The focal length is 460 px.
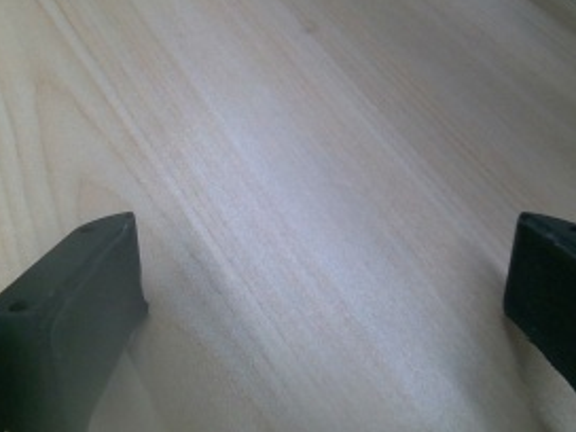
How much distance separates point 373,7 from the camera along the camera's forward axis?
0.147 metres

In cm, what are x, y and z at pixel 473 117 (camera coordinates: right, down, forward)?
(5.1, -2.7, 12.6)

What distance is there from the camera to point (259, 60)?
5.39 inches

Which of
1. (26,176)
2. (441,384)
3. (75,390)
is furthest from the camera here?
(26,176)

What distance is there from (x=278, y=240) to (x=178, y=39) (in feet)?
0.248

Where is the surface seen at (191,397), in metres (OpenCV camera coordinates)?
(-0.019, 0.037, 0.093)

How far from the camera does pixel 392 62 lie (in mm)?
136

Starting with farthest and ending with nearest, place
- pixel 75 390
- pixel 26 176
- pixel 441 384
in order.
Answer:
pixel 26 176 → pixel 441 384 → pixel 75 390

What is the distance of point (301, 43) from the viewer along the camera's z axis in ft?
0.460

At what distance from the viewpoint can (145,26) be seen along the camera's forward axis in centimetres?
14.5

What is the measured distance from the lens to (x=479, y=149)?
12.1 cm

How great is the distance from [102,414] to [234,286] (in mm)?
36

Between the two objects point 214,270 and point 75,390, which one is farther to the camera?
point 214,270

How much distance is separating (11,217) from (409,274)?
0.097 meters

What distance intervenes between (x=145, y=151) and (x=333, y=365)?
0.072 metres

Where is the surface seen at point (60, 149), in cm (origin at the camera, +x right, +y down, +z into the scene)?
(-6.1, -1.8, 12.2)

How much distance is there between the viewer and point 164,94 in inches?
5.16

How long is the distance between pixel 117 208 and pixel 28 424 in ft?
0.198

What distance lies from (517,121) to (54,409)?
125 millimetres

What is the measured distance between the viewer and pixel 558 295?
75 millimetres

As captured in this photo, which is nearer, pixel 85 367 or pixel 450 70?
pixel 85 367

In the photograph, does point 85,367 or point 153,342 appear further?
point 153,342

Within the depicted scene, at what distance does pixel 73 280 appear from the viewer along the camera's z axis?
0.066 metres
